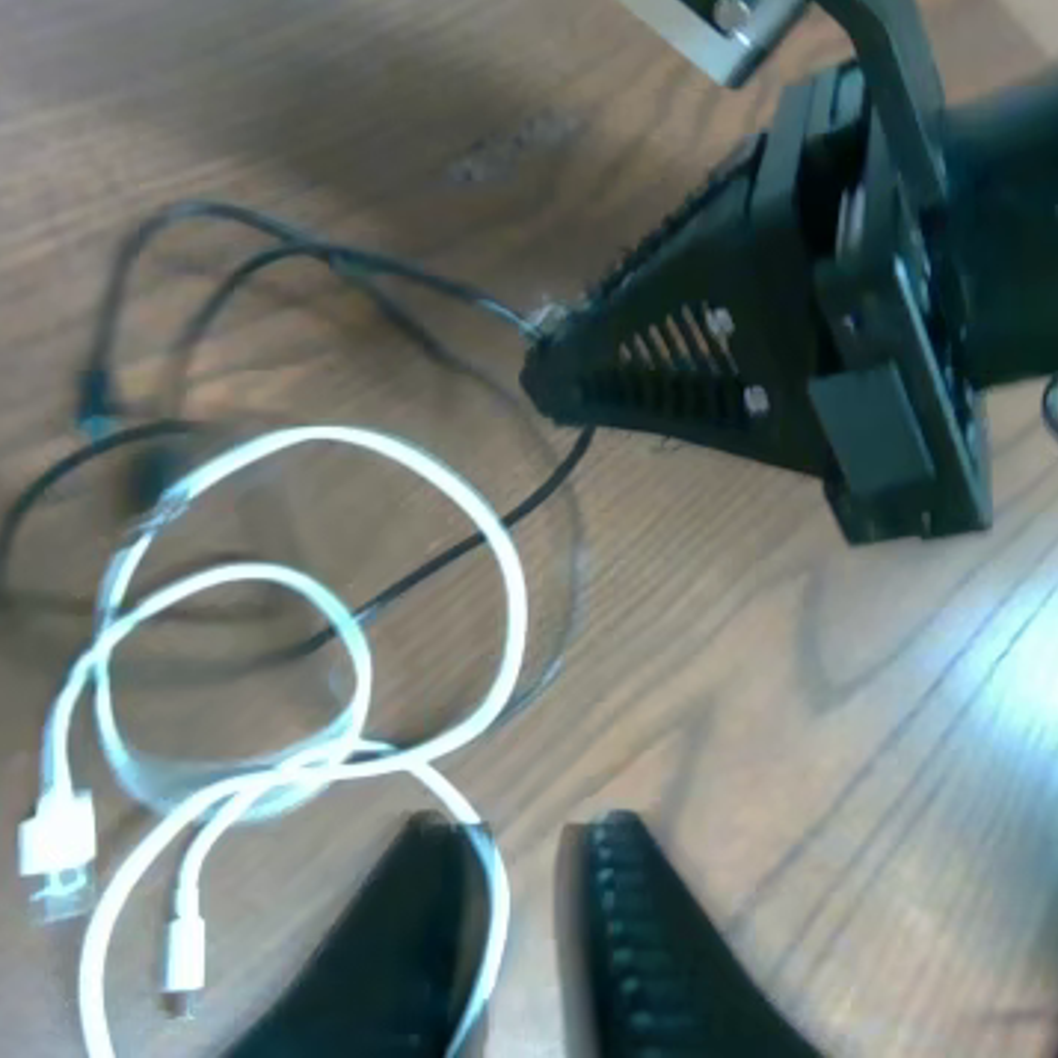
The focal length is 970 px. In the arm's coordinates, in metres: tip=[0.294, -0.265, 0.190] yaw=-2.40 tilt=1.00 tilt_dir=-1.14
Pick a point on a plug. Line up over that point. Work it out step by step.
Plug: pixel (60, 831)
Spot straight below the gripper: (200, 958)
Gap right in the image ≈ -0.040 m
Gap up in the image ≈ 0.029 m
Image right, in the arm's axes = (cos(yaw), sin(yaw)) = (cos(-2.40), sin(-2.40)) = (-0.737, -0.675)
Image up, in the arm's axes = (-sin(yaw), cos(yaw)) = (0.675, -0.737)
Move = gap right × image right + gap up × image up = -0.040 × (-0.737, -0.675) + 0.029 × (0.675, -0.737) = (0.049, 0.006) m
Target = tip + move = (0.294, -0.265) + (0.049, 0.006) = (0.343, -0.259) m
Length of the move = √(0.049² + 0.006²) = 0.049 m
Lined up before moving (within 0.02 m)? 0.049 ≥ 0.02, so no
